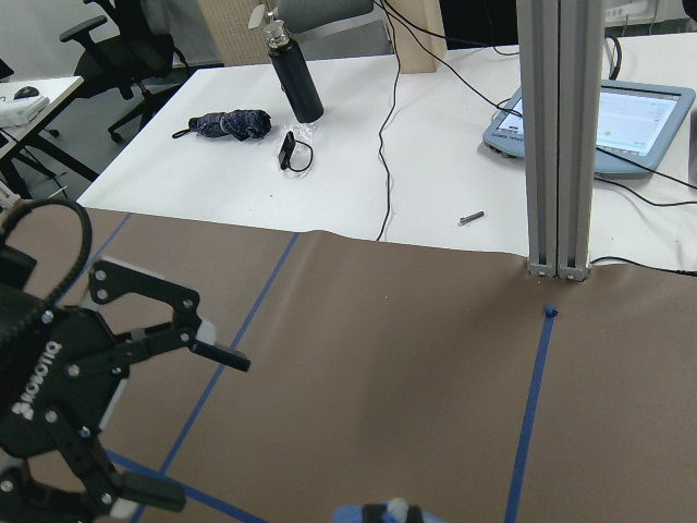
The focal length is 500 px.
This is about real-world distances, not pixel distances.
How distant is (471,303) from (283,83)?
0.77 meters

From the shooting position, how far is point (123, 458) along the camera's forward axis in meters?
0.65

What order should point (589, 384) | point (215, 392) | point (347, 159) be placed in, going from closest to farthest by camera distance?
point (589, 384)
point (215, 392)
point (347, 159)

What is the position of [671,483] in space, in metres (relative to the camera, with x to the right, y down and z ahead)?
(0.292, 0.203, 0.454)

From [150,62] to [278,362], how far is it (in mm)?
2607

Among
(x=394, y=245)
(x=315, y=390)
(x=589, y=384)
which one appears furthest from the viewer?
(x=394, y=245)

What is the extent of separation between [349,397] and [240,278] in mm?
290

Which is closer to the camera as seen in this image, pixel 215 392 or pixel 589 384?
pixel 589 384

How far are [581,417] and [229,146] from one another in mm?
1033

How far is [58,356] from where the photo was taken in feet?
0.99

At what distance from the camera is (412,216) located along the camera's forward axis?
0.92 m

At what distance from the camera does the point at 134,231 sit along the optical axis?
96.4cm

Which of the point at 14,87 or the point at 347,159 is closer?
the point at 347,159

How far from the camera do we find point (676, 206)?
0.76 metres

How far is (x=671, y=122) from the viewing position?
0.85 m

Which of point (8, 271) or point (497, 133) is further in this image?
point (497, 133)

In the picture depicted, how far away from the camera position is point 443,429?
54.8 centimetres

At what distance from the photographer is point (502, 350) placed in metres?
0.58

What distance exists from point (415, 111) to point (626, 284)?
0.67m

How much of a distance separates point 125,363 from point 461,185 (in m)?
0.73

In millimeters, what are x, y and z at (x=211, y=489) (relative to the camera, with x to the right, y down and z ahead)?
(-160, 267, 584)

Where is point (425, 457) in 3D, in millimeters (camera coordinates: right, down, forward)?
(80, 209, 535)

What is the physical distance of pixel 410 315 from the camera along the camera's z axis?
654 mm
